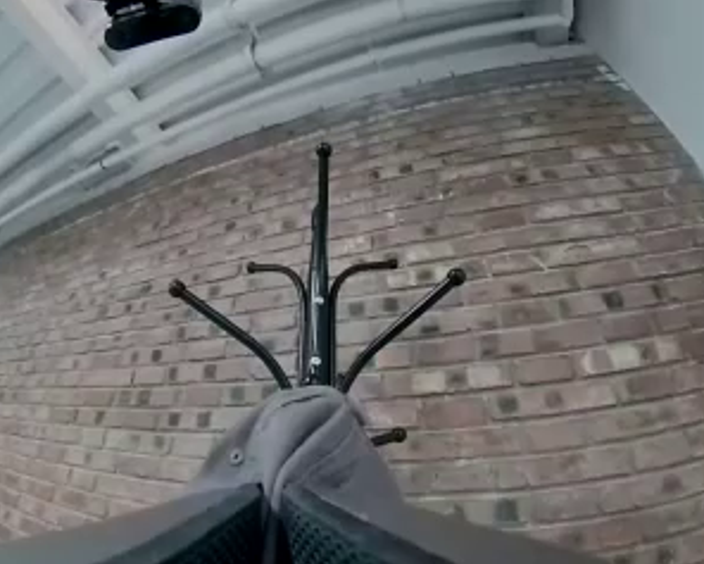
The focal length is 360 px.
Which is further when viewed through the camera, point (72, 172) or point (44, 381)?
point (72, 172)

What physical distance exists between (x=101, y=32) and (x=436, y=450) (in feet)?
6.488

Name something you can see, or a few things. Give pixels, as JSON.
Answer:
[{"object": "cap", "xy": [315, 434]}]

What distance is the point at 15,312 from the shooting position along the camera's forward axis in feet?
3.796

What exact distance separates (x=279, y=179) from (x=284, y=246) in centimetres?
29.4

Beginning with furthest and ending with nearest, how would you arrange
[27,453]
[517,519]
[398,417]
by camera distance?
[27,453] → [398,417] → [517,519]

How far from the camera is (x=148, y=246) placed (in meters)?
1.116

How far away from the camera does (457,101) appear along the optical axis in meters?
1.137

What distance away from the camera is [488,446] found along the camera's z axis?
1.937 feet

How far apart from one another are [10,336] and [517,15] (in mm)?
2311

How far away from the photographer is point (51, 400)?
842 millimetres

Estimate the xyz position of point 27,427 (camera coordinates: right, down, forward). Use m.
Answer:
(-1.036, 0.477, 0.805)

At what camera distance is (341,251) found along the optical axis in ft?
2.948

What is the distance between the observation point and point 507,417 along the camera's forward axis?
61.1 centimetres

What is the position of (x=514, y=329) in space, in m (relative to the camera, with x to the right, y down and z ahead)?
(0.322, 0.089, 0.697)

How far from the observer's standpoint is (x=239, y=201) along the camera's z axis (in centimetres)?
111.4

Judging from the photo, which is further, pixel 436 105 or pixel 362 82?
pixel 362 82

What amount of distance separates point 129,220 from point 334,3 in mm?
1178
